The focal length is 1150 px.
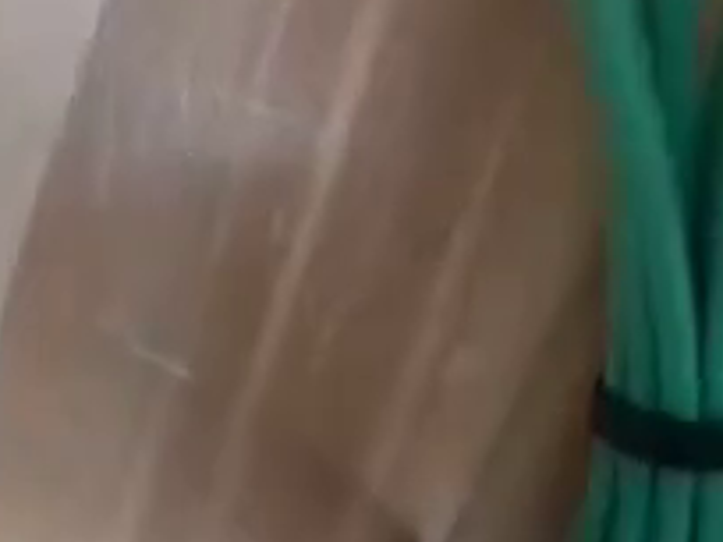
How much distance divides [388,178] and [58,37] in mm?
28

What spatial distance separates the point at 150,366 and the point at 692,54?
52mm

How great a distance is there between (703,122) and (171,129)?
43mm

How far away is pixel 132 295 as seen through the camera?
10.1 cm

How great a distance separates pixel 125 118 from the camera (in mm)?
98

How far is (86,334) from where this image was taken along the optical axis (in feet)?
0.336

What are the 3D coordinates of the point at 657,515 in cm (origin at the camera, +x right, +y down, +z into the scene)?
(2.5, 2.1, 9.4)

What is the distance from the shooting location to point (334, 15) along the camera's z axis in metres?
0.094

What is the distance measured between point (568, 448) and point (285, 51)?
1.64 inches

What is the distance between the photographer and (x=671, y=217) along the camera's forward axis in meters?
0.091

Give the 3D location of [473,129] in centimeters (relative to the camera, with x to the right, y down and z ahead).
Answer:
(0.9, -1.1, 9.6)

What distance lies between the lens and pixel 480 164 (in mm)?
96

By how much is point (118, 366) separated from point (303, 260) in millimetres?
19

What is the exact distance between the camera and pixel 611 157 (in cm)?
9.4

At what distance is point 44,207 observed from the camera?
10.0 cm

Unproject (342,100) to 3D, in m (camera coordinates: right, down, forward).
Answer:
(-0.001, -0.013, 0.096)

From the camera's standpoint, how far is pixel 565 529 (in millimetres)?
104
